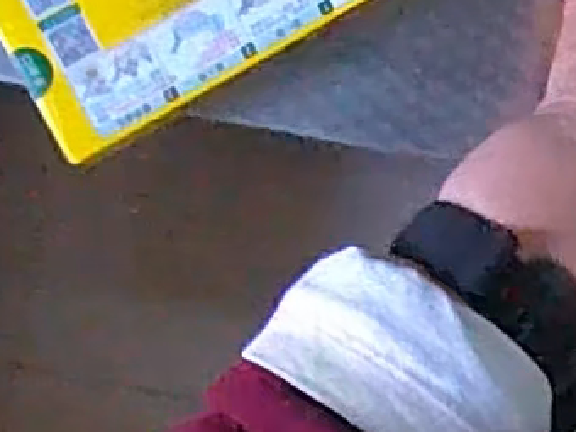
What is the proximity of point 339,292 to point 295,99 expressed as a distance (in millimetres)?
119

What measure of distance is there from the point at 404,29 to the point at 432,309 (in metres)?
0.147

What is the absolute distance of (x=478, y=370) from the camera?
11.50 inches

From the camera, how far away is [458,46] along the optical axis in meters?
0.407

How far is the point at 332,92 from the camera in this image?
40.8cm

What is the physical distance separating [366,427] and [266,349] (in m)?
0.040

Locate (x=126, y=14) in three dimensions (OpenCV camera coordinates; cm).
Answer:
(-5.8, -7.2, 38.5)

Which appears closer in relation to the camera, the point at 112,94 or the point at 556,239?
the point at 556,239

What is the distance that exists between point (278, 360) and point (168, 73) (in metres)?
0.128

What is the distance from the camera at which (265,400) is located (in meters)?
0.296

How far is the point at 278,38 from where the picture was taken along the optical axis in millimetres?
385

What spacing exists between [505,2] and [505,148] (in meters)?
0.098

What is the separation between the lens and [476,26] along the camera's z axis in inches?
15.93

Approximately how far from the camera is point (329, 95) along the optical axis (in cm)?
40.8

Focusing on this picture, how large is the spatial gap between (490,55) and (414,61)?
2.9 centimetres

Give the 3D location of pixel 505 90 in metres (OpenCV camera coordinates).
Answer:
(0.084, -0.048, 0.407)

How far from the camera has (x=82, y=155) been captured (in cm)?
39.0

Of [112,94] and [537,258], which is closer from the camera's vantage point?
[537,258]

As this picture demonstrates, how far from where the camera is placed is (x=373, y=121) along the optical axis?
0.411m

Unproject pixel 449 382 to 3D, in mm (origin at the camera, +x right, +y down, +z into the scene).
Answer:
(44, 45, 291)
